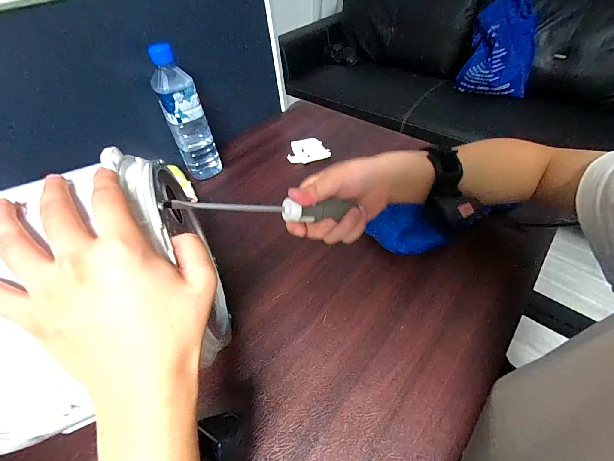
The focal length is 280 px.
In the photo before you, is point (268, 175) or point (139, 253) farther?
point (268, 175)

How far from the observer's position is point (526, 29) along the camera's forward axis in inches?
50.14

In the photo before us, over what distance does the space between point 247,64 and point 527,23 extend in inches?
56.41

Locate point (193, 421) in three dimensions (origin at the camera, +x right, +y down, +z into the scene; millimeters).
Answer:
(-64, 108, 159)

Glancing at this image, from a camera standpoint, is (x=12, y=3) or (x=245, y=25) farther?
(x=245, y=25)

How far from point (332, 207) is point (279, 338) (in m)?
0.174

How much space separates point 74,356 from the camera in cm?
14.7

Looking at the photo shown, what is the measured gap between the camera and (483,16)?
1.242 metres

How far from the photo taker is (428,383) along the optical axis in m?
0.293

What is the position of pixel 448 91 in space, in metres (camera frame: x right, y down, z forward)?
(0.692, -0.677, 1.374)

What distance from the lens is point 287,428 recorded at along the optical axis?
276 mm

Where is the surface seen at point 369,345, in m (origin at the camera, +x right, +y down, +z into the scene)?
(0.072, 0.132, 0.323)

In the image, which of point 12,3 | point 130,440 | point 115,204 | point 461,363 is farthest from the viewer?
point 12,3

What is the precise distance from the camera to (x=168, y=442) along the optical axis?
0.473 feet

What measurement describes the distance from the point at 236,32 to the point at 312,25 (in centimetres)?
169.2

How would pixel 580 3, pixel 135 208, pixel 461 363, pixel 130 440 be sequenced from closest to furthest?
pixel 130 440 < pixel 135 208 < pixel 461 363 < pixel 580 3

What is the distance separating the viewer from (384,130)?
1.985 ft

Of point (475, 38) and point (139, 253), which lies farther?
point (475, 38)

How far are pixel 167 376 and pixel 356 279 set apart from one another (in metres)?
0.264

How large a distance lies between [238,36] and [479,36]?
127.0 centimetres

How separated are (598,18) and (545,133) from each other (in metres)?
0.487

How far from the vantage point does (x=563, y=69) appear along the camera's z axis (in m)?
1.282

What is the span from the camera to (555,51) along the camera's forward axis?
4.188ft
